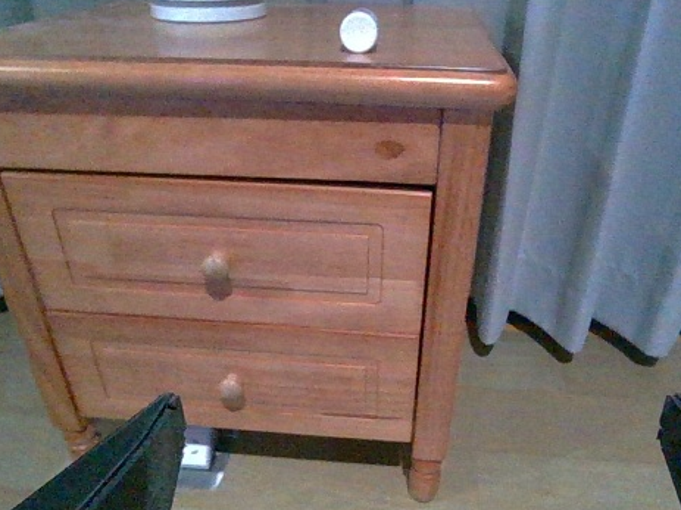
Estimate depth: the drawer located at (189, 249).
53.7 cm

